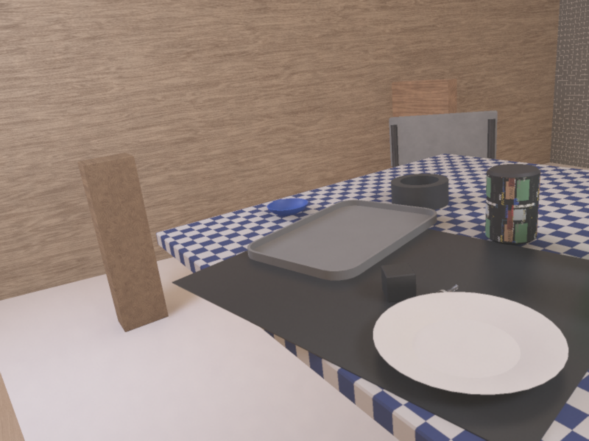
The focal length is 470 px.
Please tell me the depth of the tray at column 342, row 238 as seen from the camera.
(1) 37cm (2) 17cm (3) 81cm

(3)

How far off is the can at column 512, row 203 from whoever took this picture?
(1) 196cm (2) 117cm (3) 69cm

(3)

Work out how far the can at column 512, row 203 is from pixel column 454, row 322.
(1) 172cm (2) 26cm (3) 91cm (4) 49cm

(2)

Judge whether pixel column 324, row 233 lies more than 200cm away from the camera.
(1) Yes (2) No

(2)

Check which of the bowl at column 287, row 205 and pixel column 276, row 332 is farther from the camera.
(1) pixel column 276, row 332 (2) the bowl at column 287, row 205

(2)

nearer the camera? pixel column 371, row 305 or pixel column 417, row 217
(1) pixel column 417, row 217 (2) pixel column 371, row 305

(2)

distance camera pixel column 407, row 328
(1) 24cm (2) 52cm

(2)

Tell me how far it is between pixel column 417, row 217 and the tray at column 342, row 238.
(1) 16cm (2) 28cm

(1)

